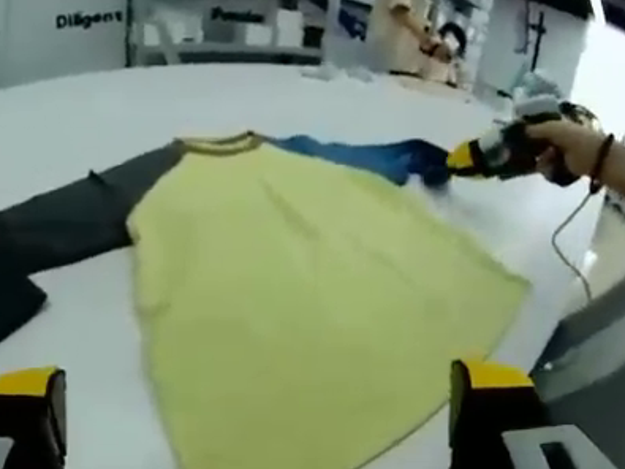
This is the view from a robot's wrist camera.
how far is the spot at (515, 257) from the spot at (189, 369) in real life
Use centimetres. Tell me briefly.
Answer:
Estimated: 39 cm.
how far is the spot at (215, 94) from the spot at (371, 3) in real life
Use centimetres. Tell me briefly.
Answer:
Estimated: 258 cm.
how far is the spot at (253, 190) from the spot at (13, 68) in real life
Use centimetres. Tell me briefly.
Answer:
Estimated: 257 cm.
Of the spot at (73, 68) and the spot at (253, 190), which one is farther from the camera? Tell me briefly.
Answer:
That would be the spot at (73, 68).
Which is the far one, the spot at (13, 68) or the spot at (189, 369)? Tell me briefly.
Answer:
That's the spot at (13, 68).
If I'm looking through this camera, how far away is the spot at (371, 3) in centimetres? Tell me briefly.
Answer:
Roughly 247 cm.
